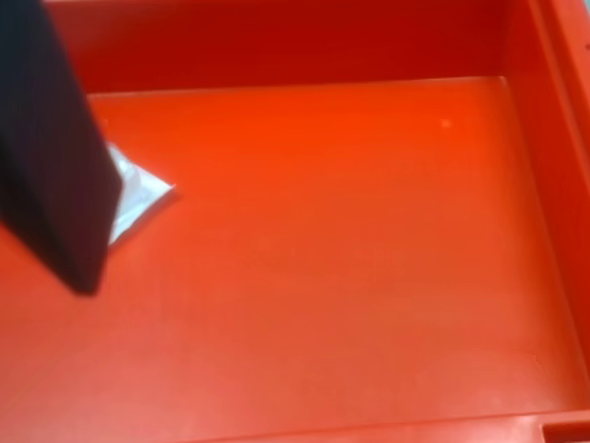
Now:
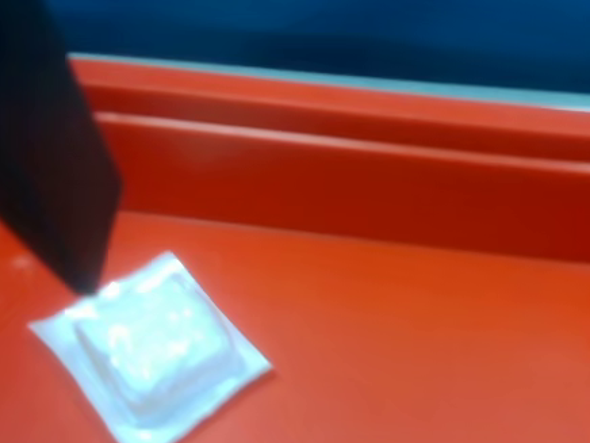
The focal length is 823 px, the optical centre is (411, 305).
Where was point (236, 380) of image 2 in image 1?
[144, 204]
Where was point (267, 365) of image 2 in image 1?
[170, 189]
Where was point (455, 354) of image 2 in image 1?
[330, 159]
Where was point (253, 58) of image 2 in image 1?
out of view
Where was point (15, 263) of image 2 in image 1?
out of view
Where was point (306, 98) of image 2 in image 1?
out of view
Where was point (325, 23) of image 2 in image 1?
out of view
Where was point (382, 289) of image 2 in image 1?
[257, 122]
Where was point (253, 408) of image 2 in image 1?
[166, 223]
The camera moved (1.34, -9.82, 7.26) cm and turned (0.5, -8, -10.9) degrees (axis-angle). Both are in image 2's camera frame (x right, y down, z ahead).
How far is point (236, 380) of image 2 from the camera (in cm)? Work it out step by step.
Match in image 1: (144, 204)
Lens distortion: small
With the camera's turn undone = (144, 204) rotated by (-0.5, 8, 10.9) degrees = (288, 178)
Parallax in y = 178 - 380 = -202 px
Pixels from centre = 178 - 305 = -127 px
Depth = (focal length * move down - pixels from centre * move ahead) / parallax = (823 * (-9.82) - (-127) * 7.26) / (-202) = (-8081.86 - (-922.02)) / (-202) = -7159.84 / (-202) = 35.4 cm
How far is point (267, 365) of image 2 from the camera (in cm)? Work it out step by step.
Match in image 1: (170, 189)
Lens distortion: small
With the camera's turn undone = (170, 189) rotated by (-0.5, 8, 10.9) degrees = (315, 168)
Parallax in y = 168 - 365 = -197 px
Pixels from centre = 168 - 305 = -137 px
Depth = (focal length * move down - pixels from centre * move ahead) / parallax = (823 * (-9.82) - (-137) * 7.26) / (-197) = (-8081.86 - (-994.62)) / (-197) = -7087.24 / (-197) = 36.0 cm
